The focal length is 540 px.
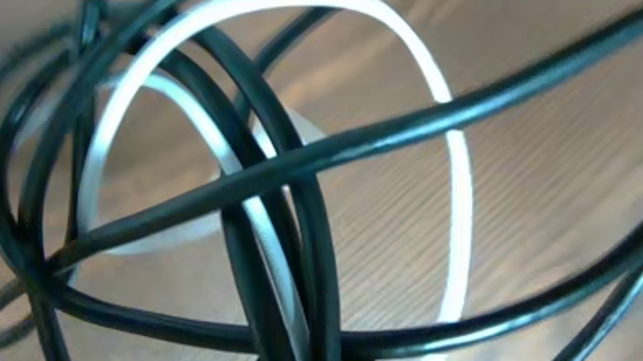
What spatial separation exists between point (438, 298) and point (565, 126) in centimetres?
14.9

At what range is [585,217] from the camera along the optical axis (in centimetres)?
34.8

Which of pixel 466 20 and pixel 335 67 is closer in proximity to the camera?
pixel 335 67

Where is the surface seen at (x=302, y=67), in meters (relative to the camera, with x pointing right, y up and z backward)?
(-0.012, 0.068, -0.327)

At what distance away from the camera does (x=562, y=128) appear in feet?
1.177

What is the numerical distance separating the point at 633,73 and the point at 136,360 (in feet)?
1.227

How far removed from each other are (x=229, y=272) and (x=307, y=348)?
216 mm

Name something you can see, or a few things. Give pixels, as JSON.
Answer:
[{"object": "white cable", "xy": [463, 227]}, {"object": "black cable", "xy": [289, 277]}]

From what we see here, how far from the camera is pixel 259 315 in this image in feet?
0.258

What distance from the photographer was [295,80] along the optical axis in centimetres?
32.4

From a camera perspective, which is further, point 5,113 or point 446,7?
point 446,7

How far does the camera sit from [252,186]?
8.3cm

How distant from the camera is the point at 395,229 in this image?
31.8 centimetres

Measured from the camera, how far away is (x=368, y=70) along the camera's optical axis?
336 millimetres

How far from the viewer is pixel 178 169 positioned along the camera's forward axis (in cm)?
29.7

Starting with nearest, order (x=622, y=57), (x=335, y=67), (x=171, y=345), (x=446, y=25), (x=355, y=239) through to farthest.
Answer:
(x=171, y=345)
(x=355, y=239)
(x=335, y=67)
(x=446, y=25)
(x=622, y=57)

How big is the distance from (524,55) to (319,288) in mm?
331

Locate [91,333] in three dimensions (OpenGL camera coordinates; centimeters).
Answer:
(-11.7, -7.8, -27.0)
